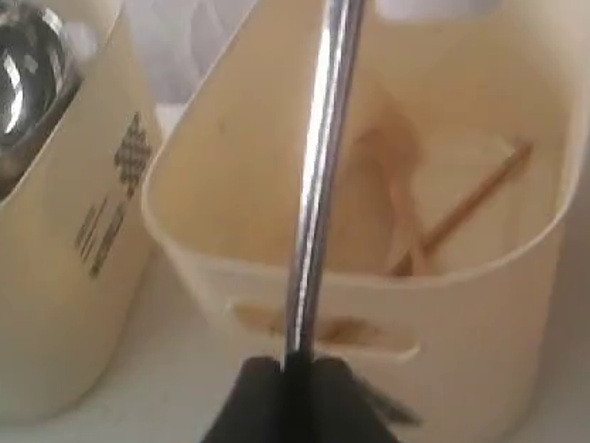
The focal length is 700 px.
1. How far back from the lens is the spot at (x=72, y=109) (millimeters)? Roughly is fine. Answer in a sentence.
The camera sees the spot at (x=72, y=109) at a depth of 388 millimetres.
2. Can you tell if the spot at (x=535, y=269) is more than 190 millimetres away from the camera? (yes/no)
yes
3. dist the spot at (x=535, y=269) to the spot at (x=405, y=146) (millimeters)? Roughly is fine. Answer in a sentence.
The distance of the spot at (x=535, y=269) from the spot at (x=405, y=146) is about 257 millimetres.
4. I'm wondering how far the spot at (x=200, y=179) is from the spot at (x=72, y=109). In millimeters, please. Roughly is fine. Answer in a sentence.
The distance of the spot at (x=72, y=109) from the spot at (x=200, y=179) is about 88 millimetres.
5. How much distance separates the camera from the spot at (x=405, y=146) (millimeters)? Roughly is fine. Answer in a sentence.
The camera sees the spot at (x=405, y=146) at a depth of 511 millimetres.
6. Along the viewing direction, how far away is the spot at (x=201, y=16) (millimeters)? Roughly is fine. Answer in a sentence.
The camera sees the spot at (x=201, y=16) at a depth of 600 millimetres.
